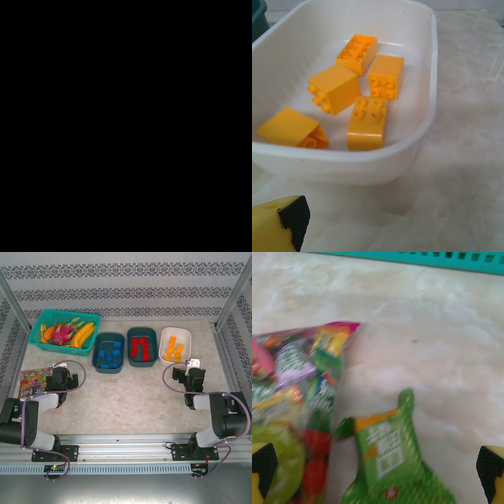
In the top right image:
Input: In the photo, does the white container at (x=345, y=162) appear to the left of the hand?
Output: Yes.
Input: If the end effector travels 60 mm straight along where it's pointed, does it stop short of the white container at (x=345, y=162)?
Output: No.
